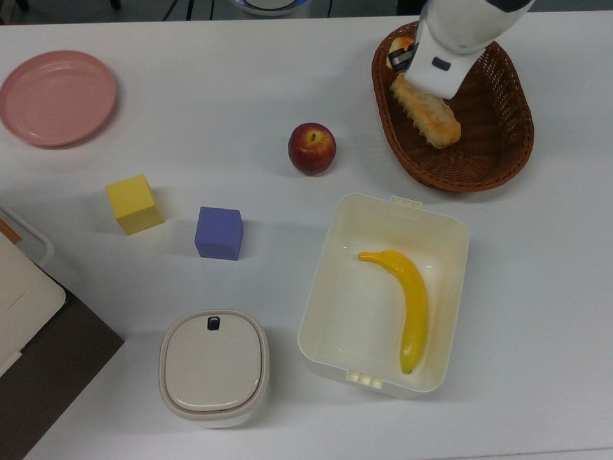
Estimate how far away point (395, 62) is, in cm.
77.5
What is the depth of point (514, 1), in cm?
52.1
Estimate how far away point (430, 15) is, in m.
0.63
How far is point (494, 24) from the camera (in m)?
0.55
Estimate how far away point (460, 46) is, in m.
0.63
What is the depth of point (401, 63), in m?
0.78
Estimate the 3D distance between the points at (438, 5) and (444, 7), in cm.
1.7
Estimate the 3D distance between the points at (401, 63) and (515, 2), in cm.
26.6
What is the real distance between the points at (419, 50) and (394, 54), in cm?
12.5
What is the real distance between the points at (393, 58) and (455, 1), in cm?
22.7
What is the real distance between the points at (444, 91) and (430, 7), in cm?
9.4
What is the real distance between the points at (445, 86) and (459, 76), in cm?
1.9
